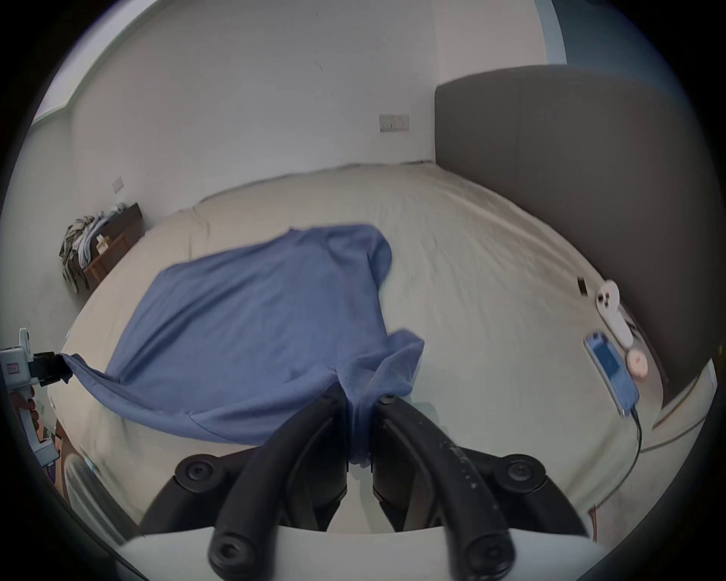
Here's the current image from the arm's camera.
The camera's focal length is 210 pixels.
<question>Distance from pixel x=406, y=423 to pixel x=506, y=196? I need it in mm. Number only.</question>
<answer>810</answer>
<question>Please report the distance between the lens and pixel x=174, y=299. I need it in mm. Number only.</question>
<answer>353</answer>
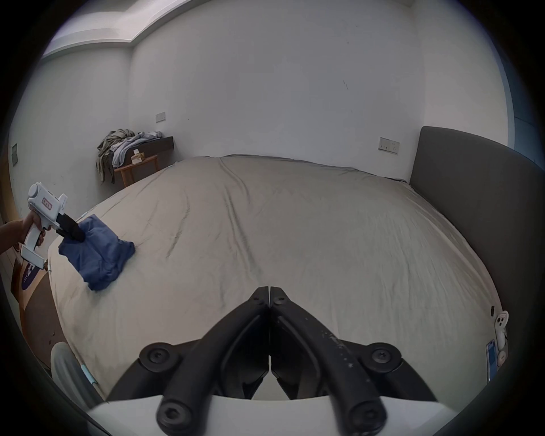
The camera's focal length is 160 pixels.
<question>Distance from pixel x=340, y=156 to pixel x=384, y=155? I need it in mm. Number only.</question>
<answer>361</answer>
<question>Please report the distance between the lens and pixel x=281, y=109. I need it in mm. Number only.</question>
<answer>1033</answer>
